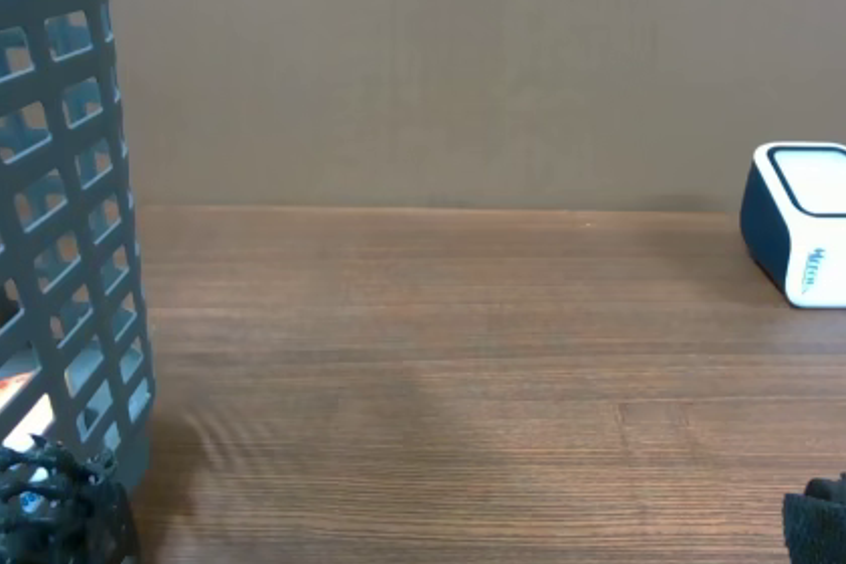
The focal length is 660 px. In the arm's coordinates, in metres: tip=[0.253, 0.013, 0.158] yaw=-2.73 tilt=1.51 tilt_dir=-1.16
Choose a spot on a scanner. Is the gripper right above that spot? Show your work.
Scanner: pixel (824, 226)
Spot straight below the gripper: below the picture
Gap right in the picture ~ 0.248 m
Gap up in the picture ~ 0.351 m
Picture right, in the arm's axes = (cos(yaw), sin(yaw)) = (cos(-2.73), sin(-2.73)) = (-0.916, -0.400)
Picture up, in the arm's axes = (-sin(yaw), cos(yaw)) = (0.400, -0.916)
Move = gap right * picture right + gap up * picture up = 0.248 * (-0.916, -0.400) + 0.351 * (0.400, -0.916) = (-0.087, -0.421) m
New position = tip + move = (0.253, 0.013) + (-0.087, -0.421) = (0.166, -0.408) m
Length of the move = sqrt((-0.087)**2 + (-0.421)**2) = 0.430 m
Lined up (within 0.02 m)? 0.430 >= 0.02, so no
